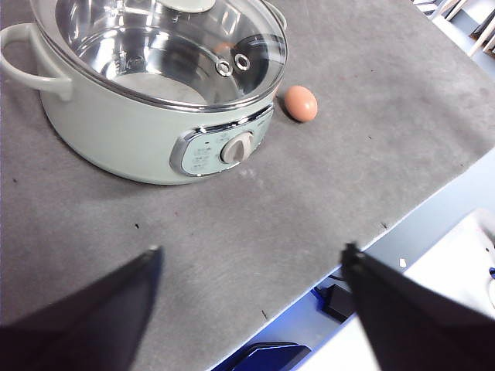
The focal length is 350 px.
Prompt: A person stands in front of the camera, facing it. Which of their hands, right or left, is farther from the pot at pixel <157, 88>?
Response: left

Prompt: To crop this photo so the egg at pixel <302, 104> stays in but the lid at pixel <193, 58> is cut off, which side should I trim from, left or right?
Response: left

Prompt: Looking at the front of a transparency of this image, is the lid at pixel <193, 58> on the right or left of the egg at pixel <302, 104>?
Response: left

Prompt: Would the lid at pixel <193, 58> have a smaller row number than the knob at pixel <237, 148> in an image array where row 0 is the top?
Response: yes

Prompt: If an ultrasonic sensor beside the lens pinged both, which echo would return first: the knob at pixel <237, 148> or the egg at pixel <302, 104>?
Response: the knob

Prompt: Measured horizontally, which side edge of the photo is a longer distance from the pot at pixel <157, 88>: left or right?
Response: right

